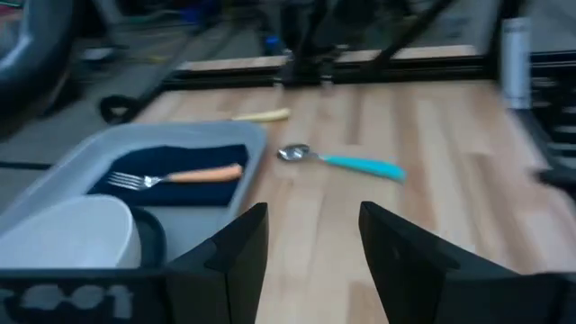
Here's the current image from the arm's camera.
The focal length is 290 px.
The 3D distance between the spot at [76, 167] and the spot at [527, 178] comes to 682 millimetres.
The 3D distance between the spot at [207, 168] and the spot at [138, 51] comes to 4204 millimetres.
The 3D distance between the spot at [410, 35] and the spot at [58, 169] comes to 663 millimetres.
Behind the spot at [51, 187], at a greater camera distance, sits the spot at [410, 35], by 73 millimetres.
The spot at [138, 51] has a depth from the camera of 3867 millimetres.
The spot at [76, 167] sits 502 millimetres from the camera.
